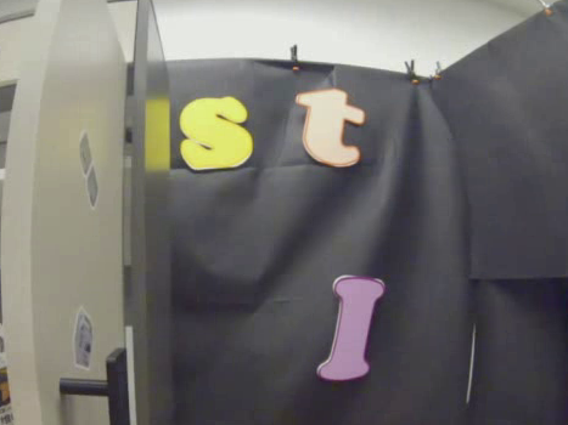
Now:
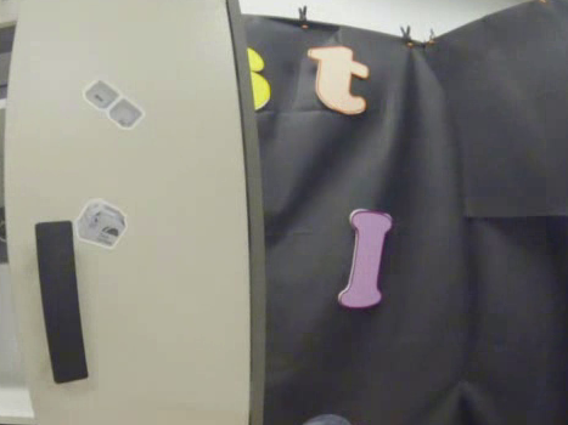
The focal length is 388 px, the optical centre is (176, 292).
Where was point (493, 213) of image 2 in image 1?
[502, 273]
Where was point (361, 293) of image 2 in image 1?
[345, 365]
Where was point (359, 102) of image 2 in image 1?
[352, 152]
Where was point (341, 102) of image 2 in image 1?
[331, 153]
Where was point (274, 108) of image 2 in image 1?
[257, 164]
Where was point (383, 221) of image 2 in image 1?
[374, 287]
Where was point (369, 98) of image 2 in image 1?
[363, 147]
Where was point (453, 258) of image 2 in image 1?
[454, 323]
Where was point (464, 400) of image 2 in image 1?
out of view
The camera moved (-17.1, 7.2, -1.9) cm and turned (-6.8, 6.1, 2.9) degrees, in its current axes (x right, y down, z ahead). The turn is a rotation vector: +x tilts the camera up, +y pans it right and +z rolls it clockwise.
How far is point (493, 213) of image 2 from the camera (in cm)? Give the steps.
In image 1: (502, 273)
Lens distortion: too large to triangulate
Depth by eye ≈ 80.6 cm
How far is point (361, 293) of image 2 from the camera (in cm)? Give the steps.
In image 1: (345, 365)
Lens distortion: too large to triangulate
Depth by eye ≈ 98.5 cm
